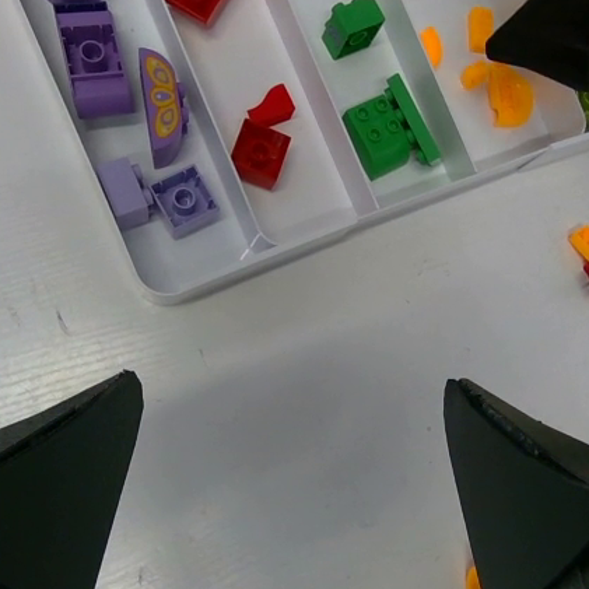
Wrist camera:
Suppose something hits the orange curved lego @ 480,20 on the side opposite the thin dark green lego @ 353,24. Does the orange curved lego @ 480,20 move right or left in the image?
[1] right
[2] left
[2]
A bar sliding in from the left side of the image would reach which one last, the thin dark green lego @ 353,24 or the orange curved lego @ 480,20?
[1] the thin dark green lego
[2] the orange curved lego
[2]
